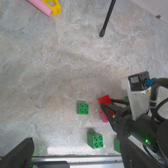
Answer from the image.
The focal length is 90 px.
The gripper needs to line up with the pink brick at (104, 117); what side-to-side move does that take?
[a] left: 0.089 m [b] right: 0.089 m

b

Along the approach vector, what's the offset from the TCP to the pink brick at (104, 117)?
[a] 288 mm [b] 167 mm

b

